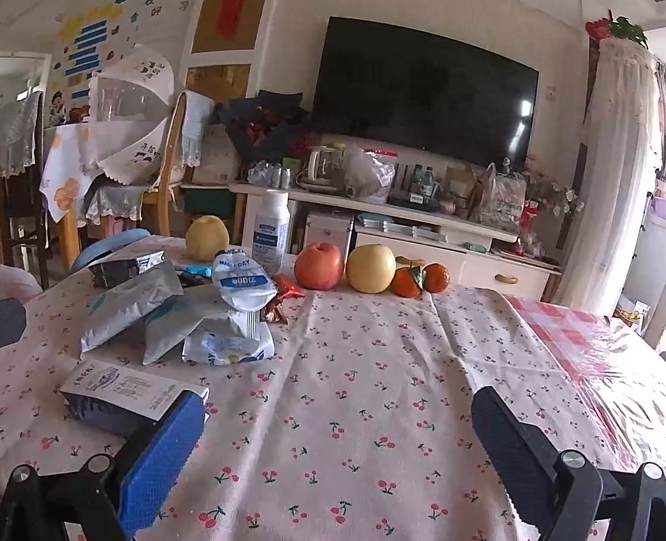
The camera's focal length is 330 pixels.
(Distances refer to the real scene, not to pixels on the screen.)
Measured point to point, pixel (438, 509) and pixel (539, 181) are 193 cm apart.
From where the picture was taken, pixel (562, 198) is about 143 cm away.
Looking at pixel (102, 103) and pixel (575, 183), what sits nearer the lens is pixel (102, 103).
